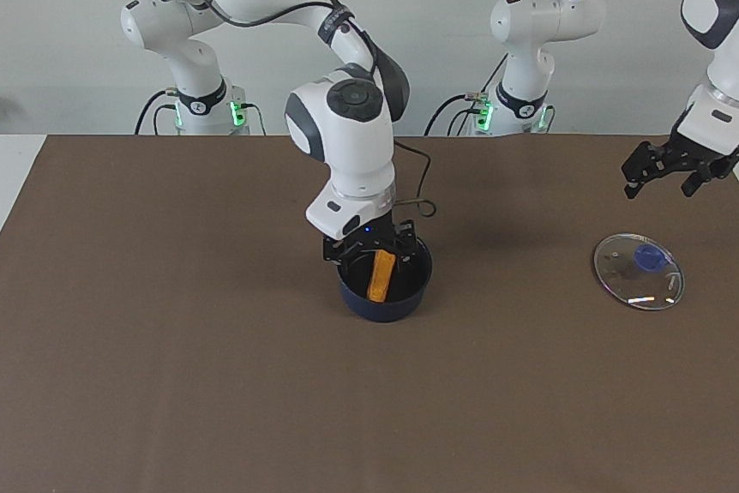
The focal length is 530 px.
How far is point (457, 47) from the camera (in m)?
1.796
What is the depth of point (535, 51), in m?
1.175
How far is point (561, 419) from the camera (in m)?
0.860
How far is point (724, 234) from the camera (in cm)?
108.8
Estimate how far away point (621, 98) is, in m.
1.999
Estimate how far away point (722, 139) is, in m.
0.607
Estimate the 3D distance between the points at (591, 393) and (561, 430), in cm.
8.7
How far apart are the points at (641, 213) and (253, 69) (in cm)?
132.2
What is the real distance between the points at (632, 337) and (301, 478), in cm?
62.9
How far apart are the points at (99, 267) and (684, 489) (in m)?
1.067
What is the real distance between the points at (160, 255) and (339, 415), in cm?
47.2
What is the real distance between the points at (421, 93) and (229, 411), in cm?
142.8
